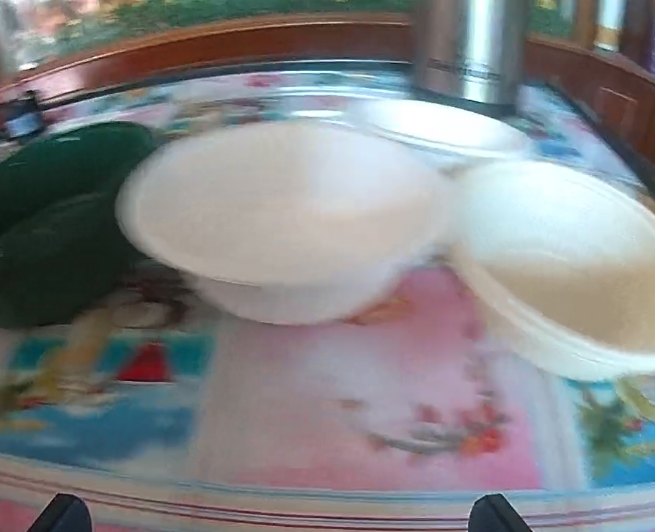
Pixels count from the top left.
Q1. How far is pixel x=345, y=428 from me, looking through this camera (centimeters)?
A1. about 17.9 centimeters

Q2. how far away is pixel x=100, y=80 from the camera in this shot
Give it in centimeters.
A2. about 113.8 centimeters

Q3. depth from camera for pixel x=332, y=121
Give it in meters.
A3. about 0.427 meters

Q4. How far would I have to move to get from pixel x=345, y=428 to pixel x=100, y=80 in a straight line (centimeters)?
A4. about 132.6 centimeters

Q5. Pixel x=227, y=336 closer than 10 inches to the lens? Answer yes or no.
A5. yes

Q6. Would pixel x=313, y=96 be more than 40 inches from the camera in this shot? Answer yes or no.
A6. no

